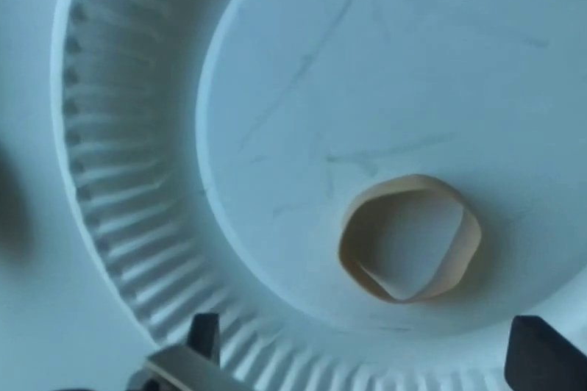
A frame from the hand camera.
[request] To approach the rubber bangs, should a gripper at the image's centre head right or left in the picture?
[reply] right
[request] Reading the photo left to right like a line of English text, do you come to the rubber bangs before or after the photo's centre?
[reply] after
